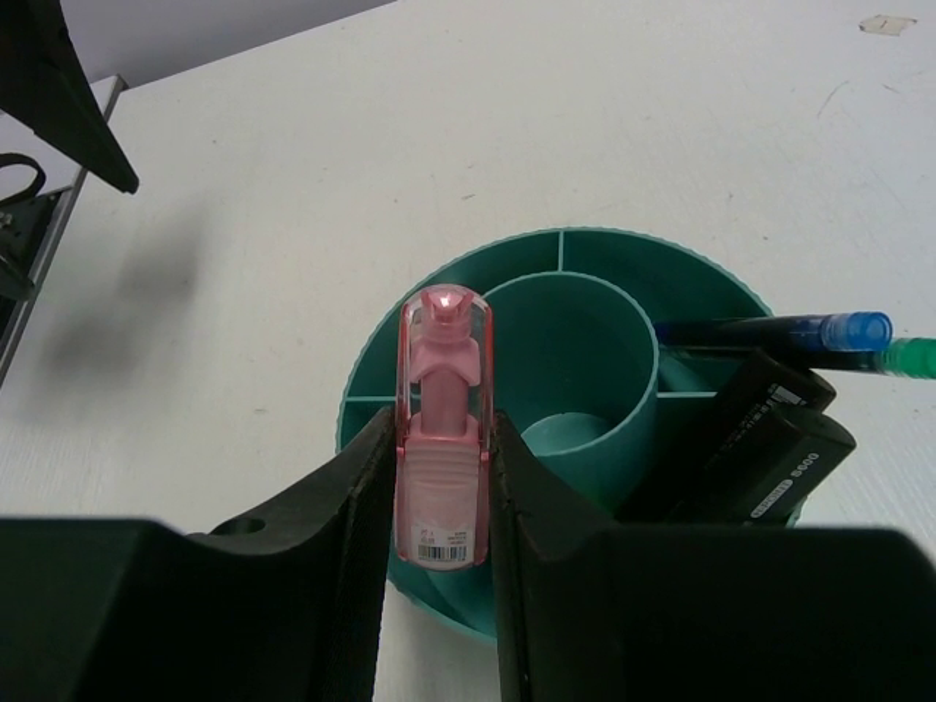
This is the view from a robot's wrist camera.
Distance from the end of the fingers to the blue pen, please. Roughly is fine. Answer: Around 10 cm to the blue pen.
